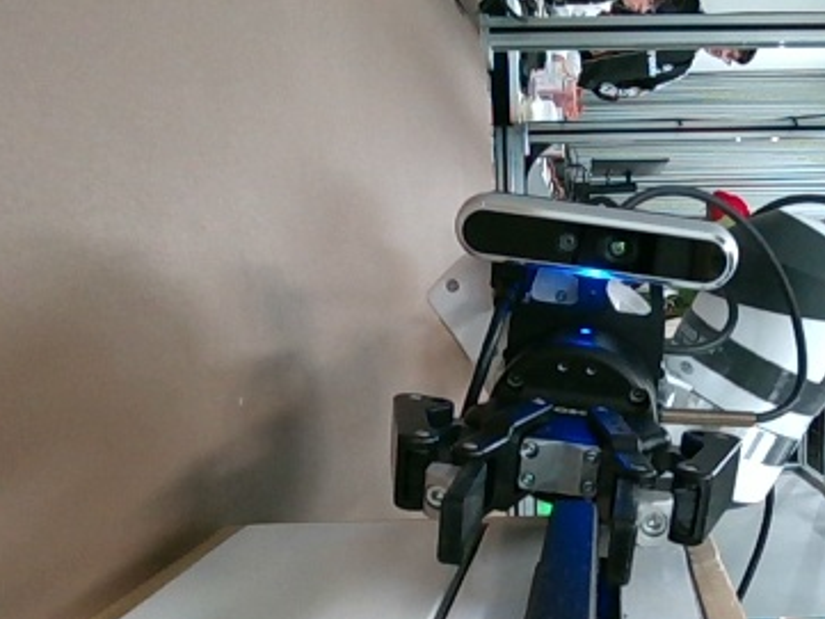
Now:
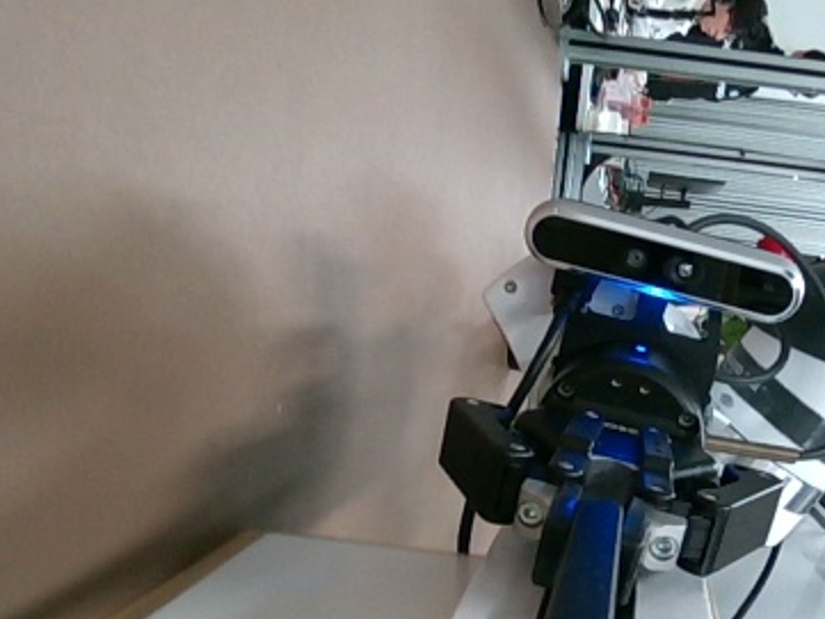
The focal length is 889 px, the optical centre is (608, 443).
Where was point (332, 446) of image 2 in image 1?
[304, 442]
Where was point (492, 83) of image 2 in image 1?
[417, 73]
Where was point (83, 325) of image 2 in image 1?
[15, 316]
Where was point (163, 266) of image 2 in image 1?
[93, 255]
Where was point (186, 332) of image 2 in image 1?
[129, 324]
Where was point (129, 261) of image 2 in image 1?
[55, 250]
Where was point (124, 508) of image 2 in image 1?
[89, 506]
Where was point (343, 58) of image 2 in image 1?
[255, 43]
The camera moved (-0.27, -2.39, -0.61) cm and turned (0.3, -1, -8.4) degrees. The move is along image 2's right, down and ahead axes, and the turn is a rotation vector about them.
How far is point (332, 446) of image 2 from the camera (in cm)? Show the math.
Same point in image 1: (304, 442)
Lens distortion: small
Corrected for the turn = (304, 442) rotated by (-0.3, 1, 8.4) degrees = (324, 404)
Disparity in y = 404 - 446 = -42 px
Pixels from centre = 404 - 443 = -39 px
Depth = (focal length * move down - pixels from centre * move ahead) / disparity = (889 * (-2.39) - (-39) * (-0.61)) / (-42) = (-2124.71 - 23.79) / (-42) = -2148.5 / (-42) = 51.2 cm
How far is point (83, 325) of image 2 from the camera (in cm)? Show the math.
Same point in image 1: (15, 316)
Lens distortion: small
Corrected for the turn = (15, 316) rotated by (-0.3, 1, 8.4) degrees = (62, 239)
Disparity in y = 239 - 325 = -86 px
Pixels from centre = 239 - 443 = -204 px
Depth = (focal length * move down - pixels from centre * move ahead) / disparity = (889 * (-2.39) - (-204) * (-0.61)) / (-86) = (-2124.71 - 124.44) / (-86) = -2249.15 / (-86) = 26.2 cm
